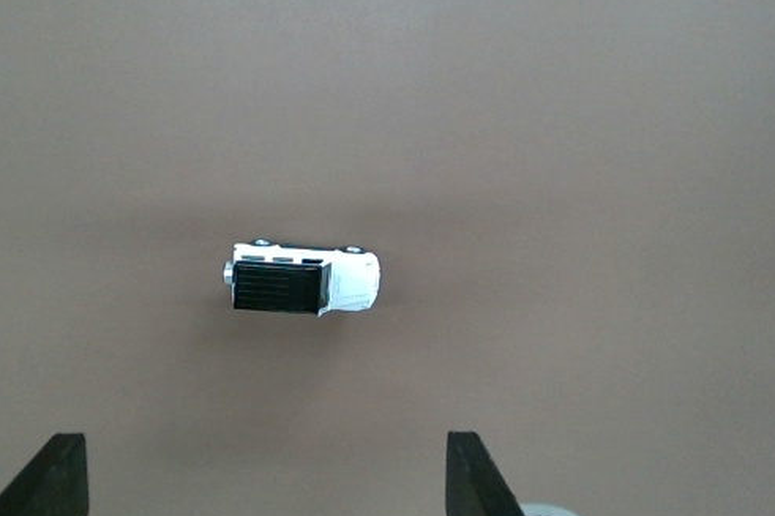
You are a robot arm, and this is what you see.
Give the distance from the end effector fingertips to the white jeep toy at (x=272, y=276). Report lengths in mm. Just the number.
333

